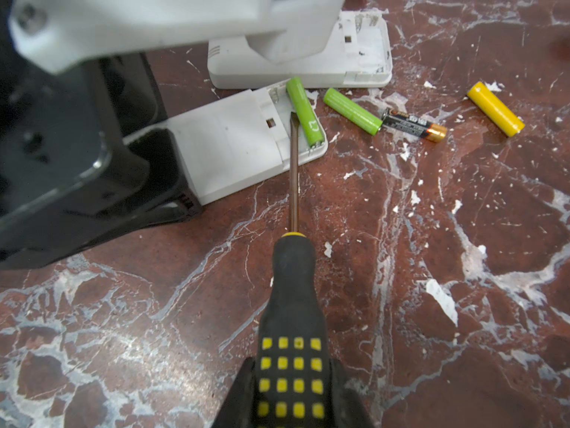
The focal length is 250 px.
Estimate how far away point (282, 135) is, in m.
0.16
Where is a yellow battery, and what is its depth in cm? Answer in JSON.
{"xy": [495, 108], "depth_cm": 17.8}
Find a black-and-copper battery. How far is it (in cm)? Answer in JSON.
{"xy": [415, 124], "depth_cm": 17.1}
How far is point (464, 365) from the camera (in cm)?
14.5
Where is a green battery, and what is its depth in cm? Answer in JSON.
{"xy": [352, 110], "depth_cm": 17.1}
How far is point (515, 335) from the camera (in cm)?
15.0
